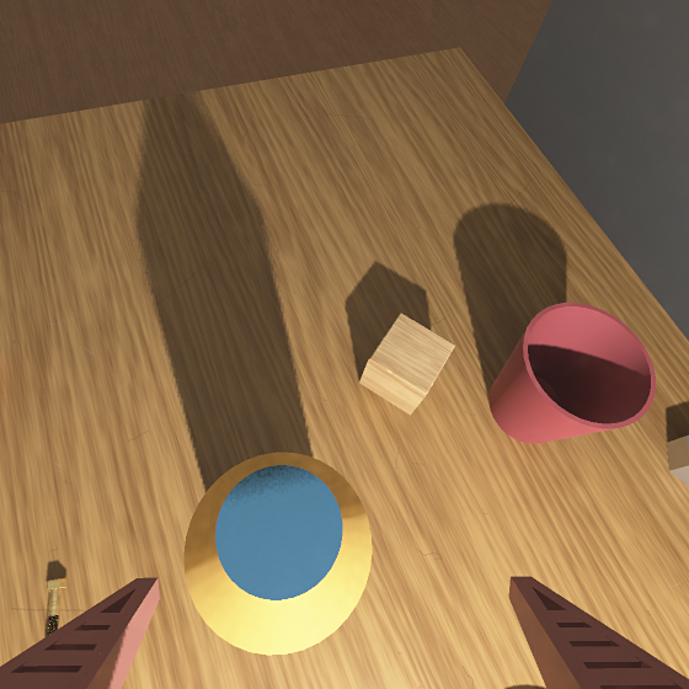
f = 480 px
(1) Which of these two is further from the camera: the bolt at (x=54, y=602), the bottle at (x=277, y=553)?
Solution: the bolt
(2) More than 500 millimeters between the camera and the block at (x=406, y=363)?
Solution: no
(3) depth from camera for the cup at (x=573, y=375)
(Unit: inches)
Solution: 13.9 inches
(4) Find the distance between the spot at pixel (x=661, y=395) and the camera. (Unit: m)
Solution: 0.387 meters
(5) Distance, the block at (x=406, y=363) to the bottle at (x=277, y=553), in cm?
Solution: 22.1 centimeters
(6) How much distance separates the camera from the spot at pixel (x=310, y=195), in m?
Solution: 0.435 meters
